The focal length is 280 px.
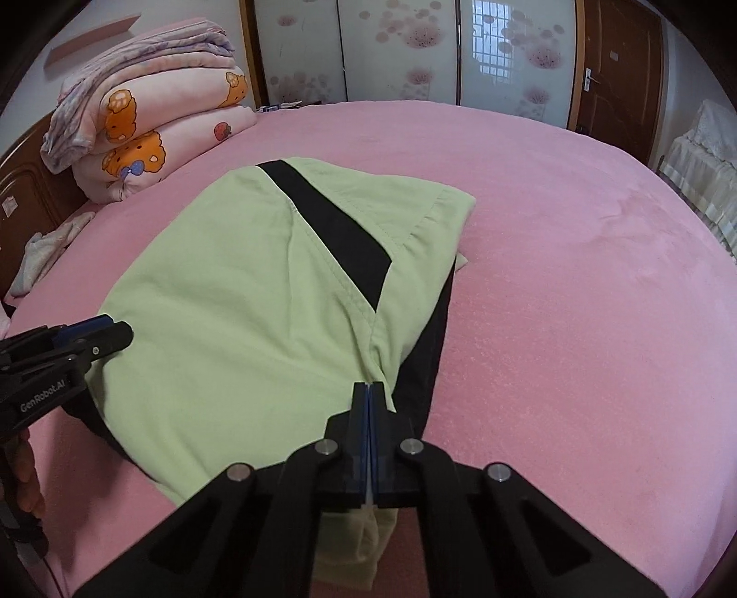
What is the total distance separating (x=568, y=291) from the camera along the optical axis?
18.9cm

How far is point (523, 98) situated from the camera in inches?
43.15

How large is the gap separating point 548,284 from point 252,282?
0.740 ft

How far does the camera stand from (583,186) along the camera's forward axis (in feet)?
1.136

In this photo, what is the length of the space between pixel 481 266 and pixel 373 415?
167 mm

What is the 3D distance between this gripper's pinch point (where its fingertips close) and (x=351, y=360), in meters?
0.026

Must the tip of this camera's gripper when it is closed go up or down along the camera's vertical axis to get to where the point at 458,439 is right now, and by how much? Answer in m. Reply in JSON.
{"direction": "down", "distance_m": 0.025}

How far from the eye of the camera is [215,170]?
1.569ft

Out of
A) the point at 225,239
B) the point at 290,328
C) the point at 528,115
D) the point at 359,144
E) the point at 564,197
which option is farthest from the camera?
the point at 528,115

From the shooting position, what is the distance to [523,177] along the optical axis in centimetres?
34.8

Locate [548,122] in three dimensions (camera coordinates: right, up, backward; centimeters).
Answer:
(108.9, 118.6, -114.4)

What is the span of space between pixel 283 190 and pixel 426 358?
19.9 cm

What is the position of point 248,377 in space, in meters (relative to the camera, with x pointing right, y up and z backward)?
(-0.065, -0.033, -0.139)

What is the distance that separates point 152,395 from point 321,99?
204.7 cm

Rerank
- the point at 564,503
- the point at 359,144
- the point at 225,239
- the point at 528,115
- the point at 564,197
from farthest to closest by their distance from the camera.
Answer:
1. the point at 528,115
2. the point at 359,144
3. the point at 564,197
4. the point at 225,239
5. the point at 564,503

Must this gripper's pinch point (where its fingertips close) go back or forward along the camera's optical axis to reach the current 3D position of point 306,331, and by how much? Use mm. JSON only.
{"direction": "forward", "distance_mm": 29}

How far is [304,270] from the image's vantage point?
0.183 meters

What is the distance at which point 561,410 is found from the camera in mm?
127

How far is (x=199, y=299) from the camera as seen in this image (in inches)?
6.57

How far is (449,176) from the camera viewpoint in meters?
0.342

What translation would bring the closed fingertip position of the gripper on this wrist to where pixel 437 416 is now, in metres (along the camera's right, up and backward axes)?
(0.034, -0.015, -0.006)

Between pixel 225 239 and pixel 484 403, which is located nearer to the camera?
pixel 484 403

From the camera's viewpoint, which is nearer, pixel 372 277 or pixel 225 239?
pixel 372 277

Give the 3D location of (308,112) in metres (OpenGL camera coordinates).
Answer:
(-0.238, 0.788, -0.855)

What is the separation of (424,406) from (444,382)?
0.066 feet

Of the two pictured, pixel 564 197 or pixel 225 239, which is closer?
pixel 225 239

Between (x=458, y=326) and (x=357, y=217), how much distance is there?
0.361ft
